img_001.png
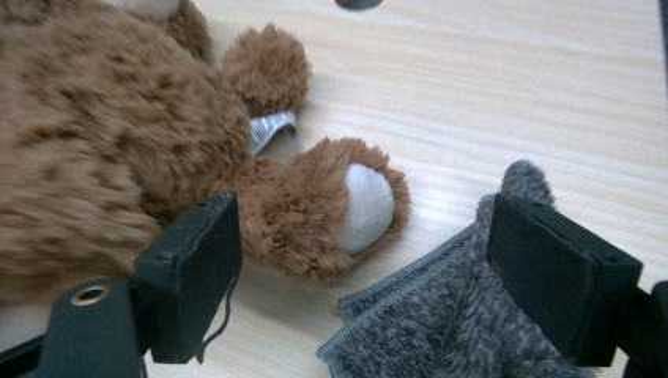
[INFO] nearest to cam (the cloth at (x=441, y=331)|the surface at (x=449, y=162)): cloth at (x=441, y=331)
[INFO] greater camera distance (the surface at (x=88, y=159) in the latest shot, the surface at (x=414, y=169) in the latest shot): surface at (x=414, y=169) in the latest shot
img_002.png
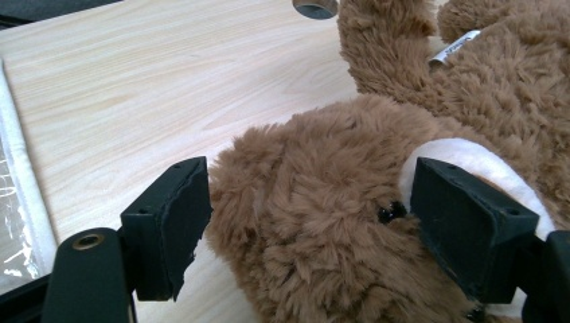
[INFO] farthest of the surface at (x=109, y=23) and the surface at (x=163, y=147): surface at (x=109, y=23)
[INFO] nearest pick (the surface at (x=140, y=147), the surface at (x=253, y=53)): surface at (x=140, y=147)
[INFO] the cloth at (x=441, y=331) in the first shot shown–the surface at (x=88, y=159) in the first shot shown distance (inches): 6.9
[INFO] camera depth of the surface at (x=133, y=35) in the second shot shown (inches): 10.1
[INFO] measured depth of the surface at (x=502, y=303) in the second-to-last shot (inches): 5.5
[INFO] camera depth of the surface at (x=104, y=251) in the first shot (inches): 5.4
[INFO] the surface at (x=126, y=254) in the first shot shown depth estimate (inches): 5.2
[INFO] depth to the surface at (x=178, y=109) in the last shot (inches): 8.7
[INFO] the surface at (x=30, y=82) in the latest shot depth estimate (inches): 8.7
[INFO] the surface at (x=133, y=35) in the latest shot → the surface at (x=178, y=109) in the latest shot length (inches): 3.7
